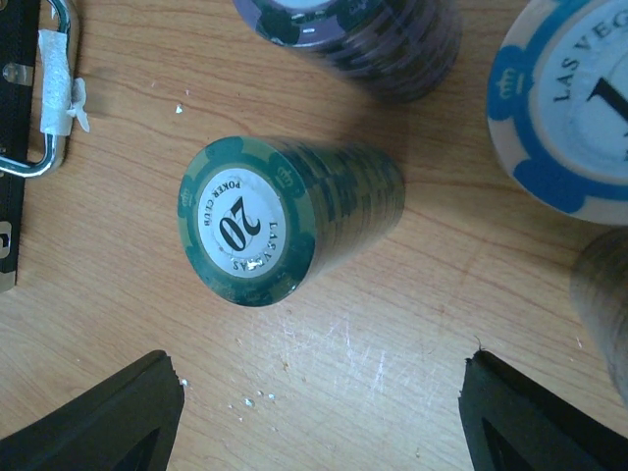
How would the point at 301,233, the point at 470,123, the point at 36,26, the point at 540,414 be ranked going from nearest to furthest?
the point at 540,414, the point at 301,233, the point at 470,123, the point at 36,26

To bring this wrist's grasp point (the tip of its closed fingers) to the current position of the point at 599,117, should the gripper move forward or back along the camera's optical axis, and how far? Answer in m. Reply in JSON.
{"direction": "back", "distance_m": 0.039}

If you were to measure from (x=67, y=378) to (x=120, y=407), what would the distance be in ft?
0.79

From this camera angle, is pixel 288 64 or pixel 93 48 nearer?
pixel 288 64

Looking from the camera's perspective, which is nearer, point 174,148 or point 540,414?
point 540,414

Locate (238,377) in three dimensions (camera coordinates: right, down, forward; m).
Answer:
(-0.037, 0.069, 0.187)

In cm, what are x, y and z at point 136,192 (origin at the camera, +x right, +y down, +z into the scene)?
(-9.3, -2.2, 20.0)

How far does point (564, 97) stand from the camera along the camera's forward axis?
0.06 m

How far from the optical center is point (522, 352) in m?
0.13

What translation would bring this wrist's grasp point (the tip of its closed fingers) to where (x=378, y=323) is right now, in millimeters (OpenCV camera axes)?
(24, 1, 55)

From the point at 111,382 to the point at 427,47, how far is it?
10.4 cm

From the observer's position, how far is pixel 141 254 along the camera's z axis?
0.20 m

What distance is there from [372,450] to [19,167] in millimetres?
234

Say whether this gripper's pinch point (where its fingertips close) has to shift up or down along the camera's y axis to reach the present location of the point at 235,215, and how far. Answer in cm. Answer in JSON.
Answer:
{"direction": "up", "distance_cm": 3.8}

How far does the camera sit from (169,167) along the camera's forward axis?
18.7 centimetres

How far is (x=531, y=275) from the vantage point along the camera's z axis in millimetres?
124

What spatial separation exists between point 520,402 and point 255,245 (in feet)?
0.20

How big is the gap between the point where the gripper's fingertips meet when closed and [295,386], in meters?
0.09

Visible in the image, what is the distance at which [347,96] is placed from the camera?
0.467ft

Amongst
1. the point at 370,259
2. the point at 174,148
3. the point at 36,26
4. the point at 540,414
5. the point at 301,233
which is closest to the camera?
the point at 540,414

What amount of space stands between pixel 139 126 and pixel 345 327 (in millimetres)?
141

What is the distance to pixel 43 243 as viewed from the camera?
0.25 m

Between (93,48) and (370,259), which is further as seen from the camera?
(93,48)

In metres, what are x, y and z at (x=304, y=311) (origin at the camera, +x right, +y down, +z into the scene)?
(-0.004, 0.033, 0.165)

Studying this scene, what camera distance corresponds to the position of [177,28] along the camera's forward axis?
6.80 inches

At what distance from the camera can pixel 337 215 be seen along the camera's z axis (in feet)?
0.29

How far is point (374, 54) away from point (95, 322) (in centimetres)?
22.9
